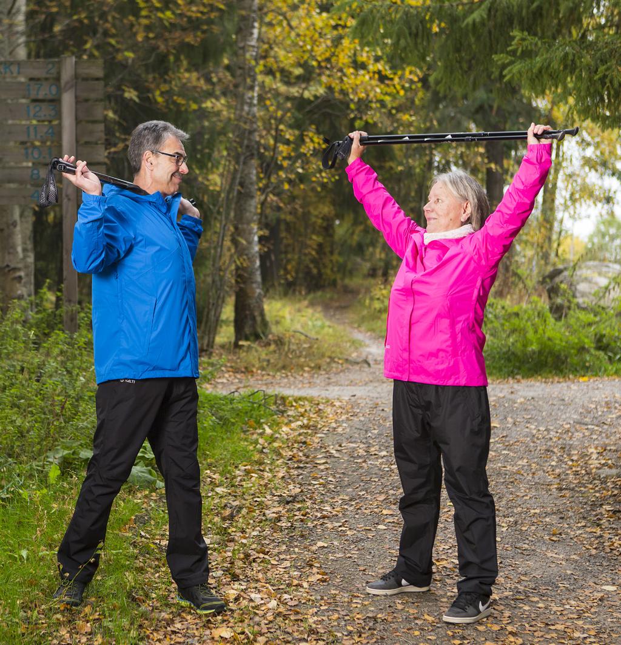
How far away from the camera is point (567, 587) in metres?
3.99

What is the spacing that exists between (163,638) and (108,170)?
10659 mm

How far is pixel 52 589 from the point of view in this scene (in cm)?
358

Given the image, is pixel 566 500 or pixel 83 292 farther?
pixel 83 292

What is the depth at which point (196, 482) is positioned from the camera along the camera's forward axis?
3.51m

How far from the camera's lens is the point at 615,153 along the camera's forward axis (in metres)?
19.7

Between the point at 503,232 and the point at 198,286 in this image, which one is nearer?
the point at 503,232

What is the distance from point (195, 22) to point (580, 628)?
11.9 m

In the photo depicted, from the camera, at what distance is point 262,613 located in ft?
11.8

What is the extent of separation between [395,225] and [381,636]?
1.91 m

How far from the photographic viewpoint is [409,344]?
3.57 metres

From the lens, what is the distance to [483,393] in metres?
3.54

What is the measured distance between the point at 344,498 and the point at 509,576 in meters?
1.55

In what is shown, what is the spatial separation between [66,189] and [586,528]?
554cm

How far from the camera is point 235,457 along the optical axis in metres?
6.18

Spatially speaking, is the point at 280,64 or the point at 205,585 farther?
the point at 280,64

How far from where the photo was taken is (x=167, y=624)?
135 inches

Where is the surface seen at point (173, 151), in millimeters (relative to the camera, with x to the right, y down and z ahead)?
(-620, -773, 3531)

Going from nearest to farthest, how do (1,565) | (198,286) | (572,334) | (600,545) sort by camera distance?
1. (1,565)
2. (600,545)
3. (572,334)
4. (198,286)

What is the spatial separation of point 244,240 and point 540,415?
21.6 feet

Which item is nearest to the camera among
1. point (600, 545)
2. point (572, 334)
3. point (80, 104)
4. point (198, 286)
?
point (600, 545)

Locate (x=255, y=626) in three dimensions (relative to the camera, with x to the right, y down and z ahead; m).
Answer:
(-0.25, 1.35, 3.46)

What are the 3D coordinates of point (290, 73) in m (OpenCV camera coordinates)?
(-0.48, -5.84, 18.28)
